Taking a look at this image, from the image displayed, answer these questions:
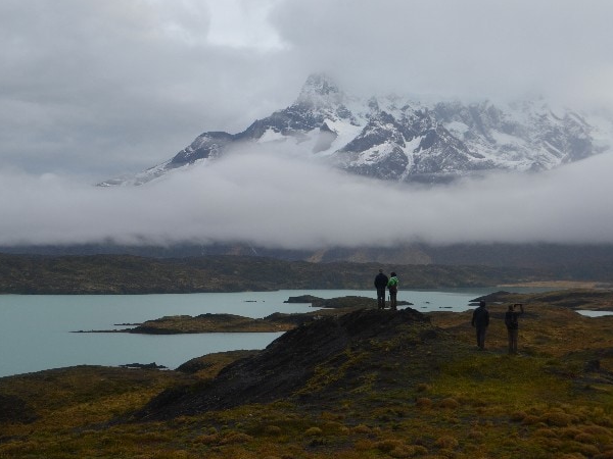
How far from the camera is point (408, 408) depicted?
35958mm

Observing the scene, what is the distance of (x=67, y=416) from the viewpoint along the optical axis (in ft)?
230

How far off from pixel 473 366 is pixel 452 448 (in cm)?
1673

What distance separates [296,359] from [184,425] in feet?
63.9

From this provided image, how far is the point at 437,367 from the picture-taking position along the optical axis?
145 feet

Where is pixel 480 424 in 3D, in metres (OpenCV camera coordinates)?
(8.50, 9.57, 30.94)

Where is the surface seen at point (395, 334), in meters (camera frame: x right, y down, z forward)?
(7.49, 8.81, 53.10)

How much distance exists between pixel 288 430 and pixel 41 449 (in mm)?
12750

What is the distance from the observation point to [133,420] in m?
55.8

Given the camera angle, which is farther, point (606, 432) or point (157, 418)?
point (157, 418)

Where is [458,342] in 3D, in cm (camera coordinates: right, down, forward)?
(1235, 922, 5162)

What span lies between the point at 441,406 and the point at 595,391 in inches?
381

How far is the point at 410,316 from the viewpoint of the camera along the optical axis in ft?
186

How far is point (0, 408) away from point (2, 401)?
182cm

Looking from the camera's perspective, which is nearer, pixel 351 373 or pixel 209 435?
pixel 209 435

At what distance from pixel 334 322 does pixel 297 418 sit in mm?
28420

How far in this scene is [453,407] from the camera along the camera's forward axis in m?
35.3

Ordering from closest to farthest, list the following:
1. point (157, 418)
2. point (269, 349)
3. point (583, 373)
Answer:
point (583, 373) → point (157, 418) → point (269, 349)

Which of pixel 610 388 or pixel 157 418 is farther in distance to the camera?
pixel 157 418

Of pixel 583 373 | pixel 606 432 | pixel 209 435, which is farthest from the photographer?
pixel 583 373

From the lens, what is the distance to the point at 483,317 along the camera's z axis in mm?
48508

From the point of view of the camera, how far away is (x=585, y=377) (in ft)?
134

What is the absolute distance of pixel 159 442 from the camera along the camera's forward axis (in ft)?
110
